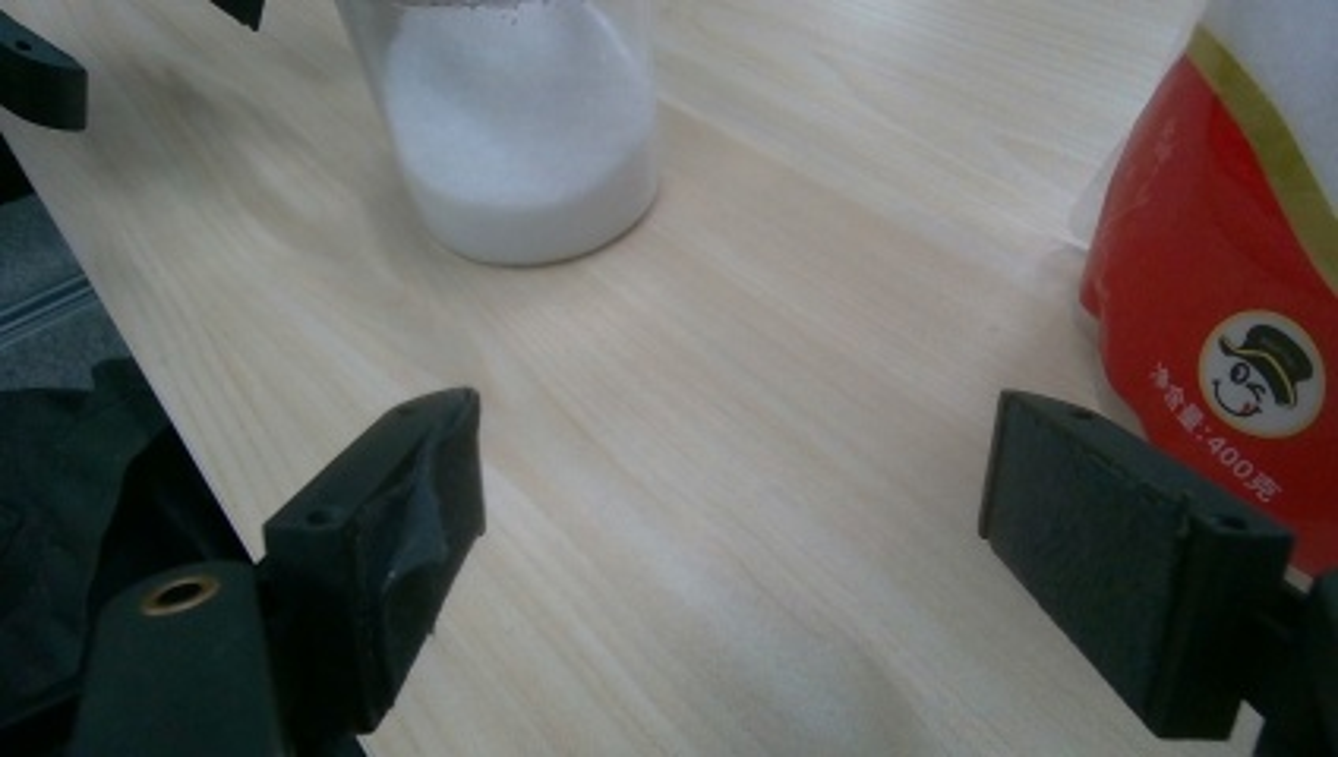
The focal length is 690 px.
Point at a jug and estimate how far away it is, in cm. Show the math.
Pixel: (512, 127)
Opposite edges: (389, 132), (651, 132)
Size in the image = 651 - 389 = 262 px
Real size ~ 7.1 cm
Depth = focal length * real size / size in the image = 690 * 7.1 / 262 = 18.7 cm
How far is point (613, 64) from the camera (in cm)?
17.2
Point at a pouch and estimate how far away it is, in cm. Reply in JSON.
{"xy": [1225, 253], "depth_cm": 12.8}
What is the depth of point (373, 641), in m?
0.066
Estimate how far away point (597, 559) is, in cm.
14.6
